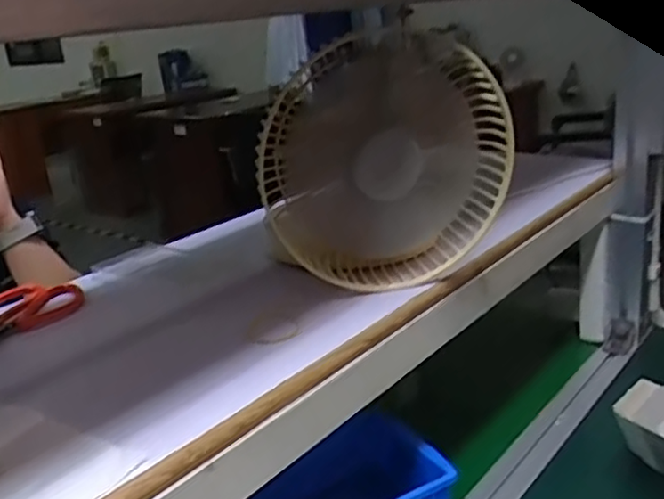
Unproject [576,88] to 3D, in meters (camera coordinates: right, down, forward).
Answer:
(0.951, -0.626, 2.668)

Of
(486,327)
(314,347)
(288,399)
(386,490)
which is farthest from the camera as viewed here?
(486,327)

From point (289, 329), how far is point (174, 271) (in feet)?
0.50

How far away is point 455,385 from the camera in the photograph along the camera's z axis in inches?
41.11

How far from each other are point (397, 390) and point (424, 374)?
57 mm

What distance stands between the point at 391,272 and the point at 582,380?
362 millimetres

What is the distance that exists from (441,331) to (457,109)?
0.21m

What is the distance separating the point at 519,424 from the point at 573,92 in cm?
202.7

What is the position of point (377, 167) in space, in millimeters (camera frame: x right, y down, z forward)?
(35, -63, 527)

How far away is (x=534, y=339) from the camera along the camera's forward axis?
0.95 meters

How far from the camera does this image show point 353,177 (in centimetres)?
52.5

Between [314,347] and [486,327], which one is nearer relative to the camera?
[314,347]

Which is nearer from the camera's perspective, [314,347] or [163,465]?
[163,465]

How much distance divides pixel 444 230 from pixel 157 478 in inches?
12.93

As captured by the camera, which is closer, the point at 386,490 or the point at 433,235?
the point at 433,235

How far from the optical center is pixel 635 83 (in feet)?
2.67

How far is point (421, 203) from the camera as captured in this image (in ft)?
1.82

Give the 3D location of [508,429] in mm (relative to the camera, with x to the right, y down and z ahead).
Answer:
(263, 267, 1021)

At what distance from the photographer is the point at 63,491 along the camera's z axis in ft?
1.11

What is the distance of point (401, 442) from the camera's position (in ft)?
2.06

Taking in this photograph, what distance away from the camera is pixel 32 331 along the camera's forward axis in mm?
531

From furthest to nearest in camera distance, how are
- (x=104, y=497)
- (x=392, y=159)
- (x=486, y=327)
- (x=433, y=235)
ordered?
(x=486, y=327) → (x=433, y=235) → (x=392, y=159) → (x=104, y=497)

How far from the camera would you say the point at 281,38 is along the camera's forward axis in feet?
3.09
